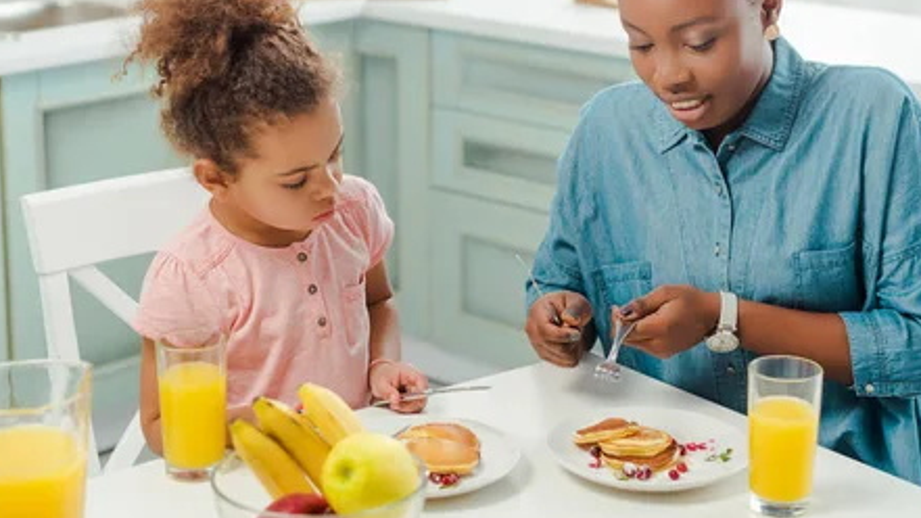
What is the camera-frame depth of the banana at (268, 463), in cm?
118.0
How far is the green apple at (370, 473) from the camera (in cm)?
108.2
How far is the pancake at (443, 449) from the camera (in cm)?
138.0
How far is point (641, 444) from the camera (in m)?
1.39
